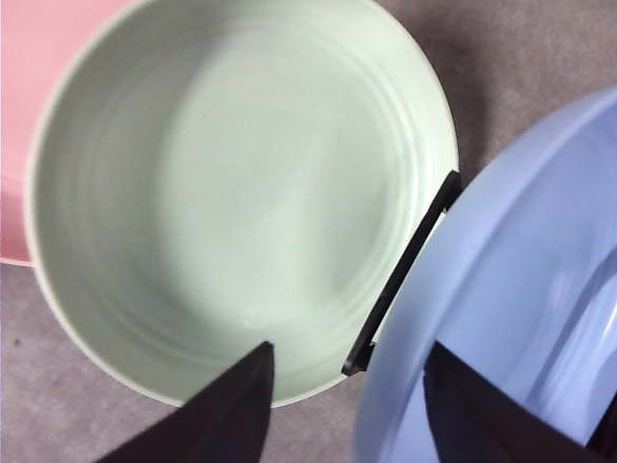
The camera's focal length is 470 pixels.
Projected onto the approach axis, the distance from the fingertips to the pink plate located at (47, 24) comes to 19.3 centimetres.
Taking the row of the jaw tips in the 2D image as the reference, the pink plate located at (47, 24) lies above it.
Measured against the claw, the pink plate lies left.
